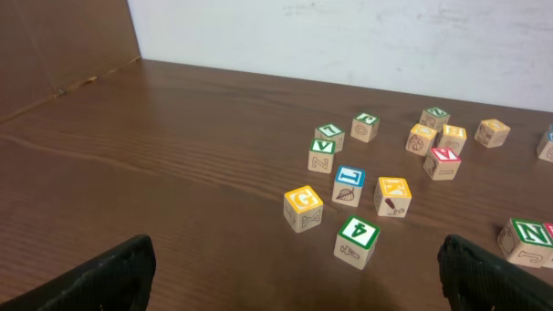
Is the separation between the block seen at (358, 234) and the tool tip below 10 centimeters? nope
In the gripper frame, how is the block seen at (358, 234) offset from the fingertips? right: 5.7 centimeters / down: 11.3 centimeters / forward: 13.1 centimeters
